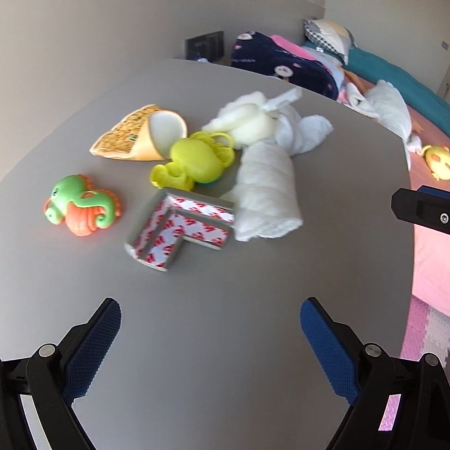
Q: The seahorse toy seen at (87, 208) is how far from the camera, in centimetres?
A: About 17.0 centimetres.
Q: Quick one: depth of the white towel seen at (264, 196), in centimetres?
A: About 15.3 centimetres.
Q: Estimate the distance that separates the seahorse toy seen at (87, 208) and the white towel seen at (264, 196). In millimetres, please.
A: About 137 millimetres.
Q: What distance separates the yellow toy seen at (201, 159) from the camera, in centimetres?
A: About 18.7 centimetres.
